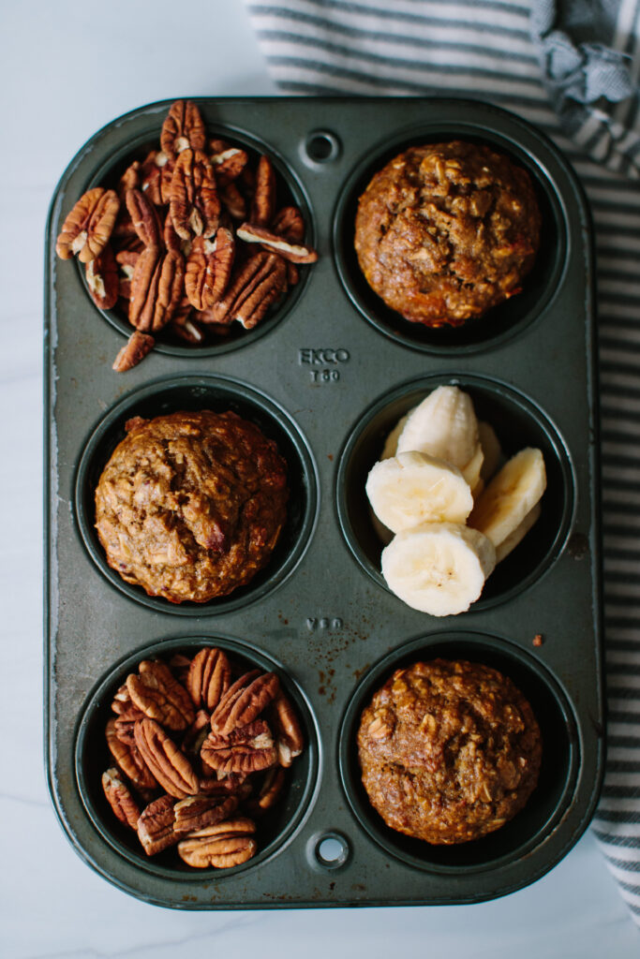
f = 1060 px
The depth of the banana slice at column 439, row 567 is 32 cm.
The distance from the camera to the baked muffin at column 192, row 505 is 32 cm.
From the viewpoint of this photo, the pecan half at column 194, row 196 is 35 cm away.
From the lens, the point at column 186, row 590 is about 33 cm away.
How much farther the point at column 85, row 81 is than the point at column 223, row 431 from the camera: 6 cm.
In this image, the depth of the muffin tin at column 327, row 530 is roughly 35 cm.
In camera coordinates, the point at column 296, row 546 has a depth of 35 cm.
